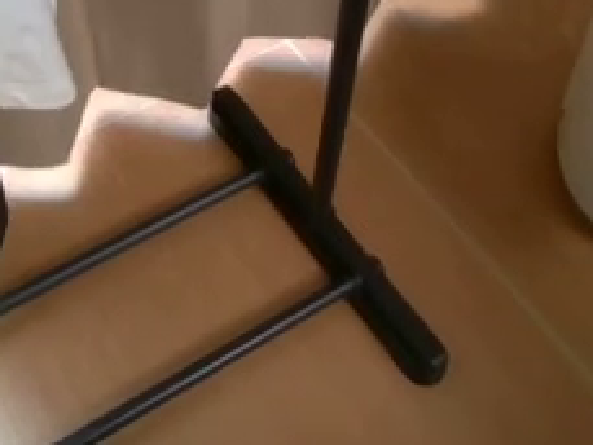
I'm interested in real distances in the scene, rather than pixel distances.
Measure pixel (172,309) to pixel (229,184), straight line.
15.4 centimeters.

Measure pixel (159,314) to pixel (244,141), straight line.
22.8 centimeters.

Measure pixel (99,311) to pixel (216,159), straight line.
23.3 centimeters.

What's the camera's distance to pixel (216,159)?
98.4 centimeters.

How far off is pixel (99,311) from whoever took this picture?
86.3 centimeters.

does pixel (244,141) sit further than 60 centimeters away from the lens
Yes.

